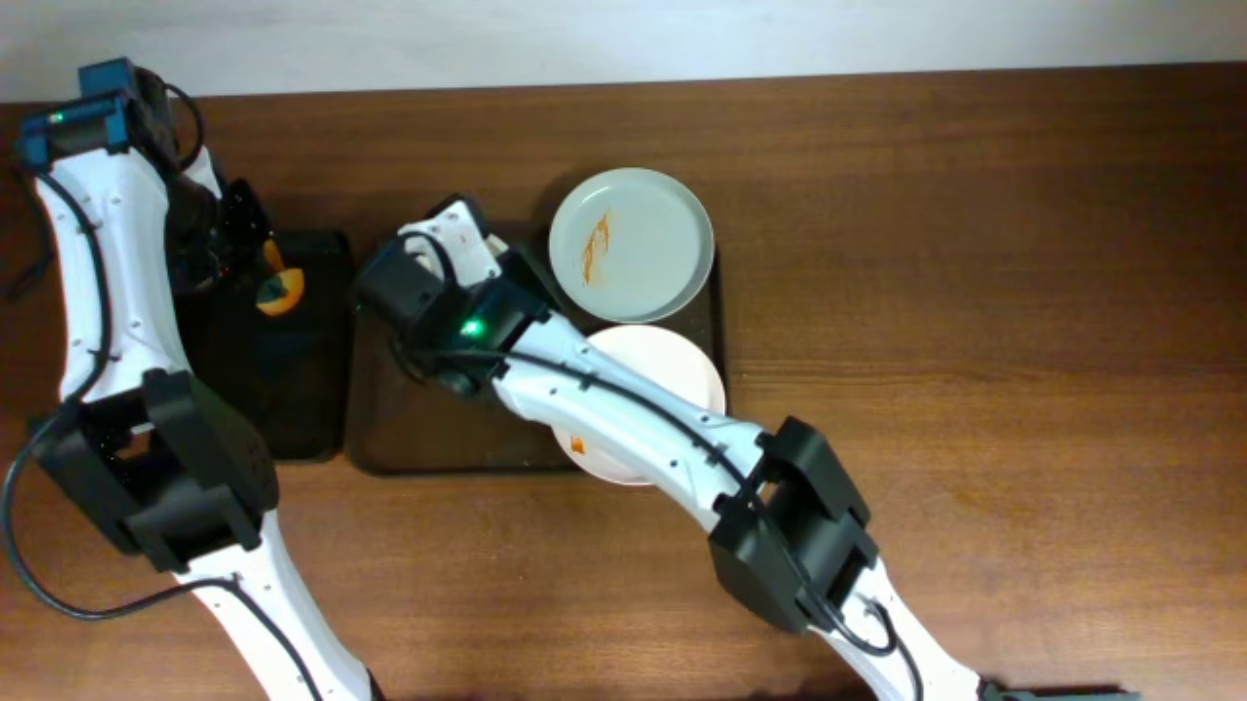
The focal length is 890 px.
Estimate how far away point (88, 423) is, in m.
0.521
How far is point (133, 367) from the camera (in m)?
0.511
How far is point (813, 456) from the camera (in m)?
0.515
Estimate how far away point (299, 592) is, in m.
0.634
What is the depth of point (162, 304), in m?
0.558
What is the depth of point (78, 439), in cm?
49.3
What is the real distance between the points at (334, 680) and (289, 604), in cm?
7.7
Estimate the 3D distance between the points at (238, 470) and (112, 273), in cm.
14.2
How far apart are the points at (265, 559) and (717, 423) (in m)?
0.309
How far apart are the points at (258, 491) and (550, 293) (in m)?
0.292
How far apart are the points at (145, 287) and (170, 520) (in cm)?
14.4
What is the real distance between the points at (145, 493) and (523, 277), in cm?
32.9
